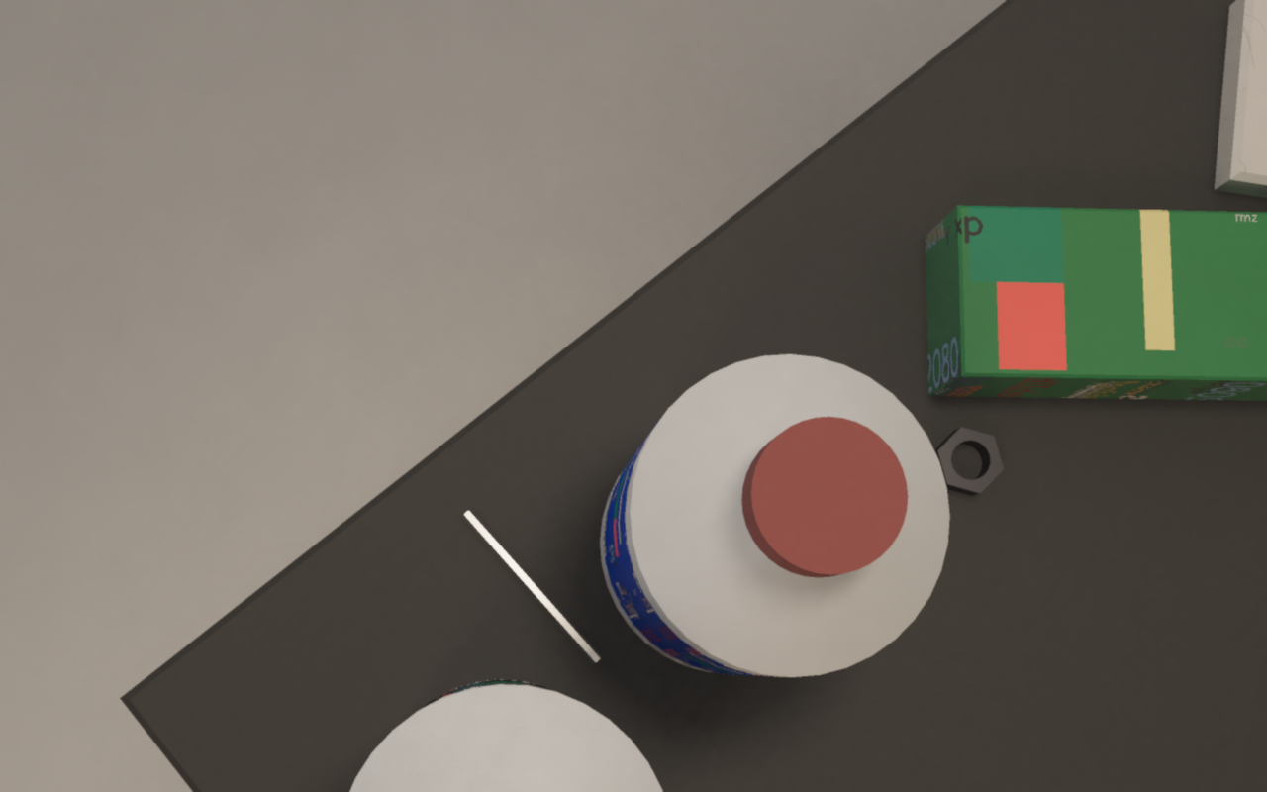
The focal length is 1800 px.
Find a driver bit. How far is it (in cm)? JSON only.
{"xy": [532, 586], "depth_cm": 47.3}
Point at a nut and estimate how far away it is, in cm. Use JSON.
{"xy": [986, 455], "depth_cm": 48.5}
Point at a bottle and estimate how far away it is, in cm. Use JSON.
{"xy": [777, 522], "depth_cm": 33.9}
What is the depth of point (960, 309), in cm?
46.0
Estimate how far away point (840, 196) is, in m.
0.498
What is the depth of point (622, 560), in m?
0.415
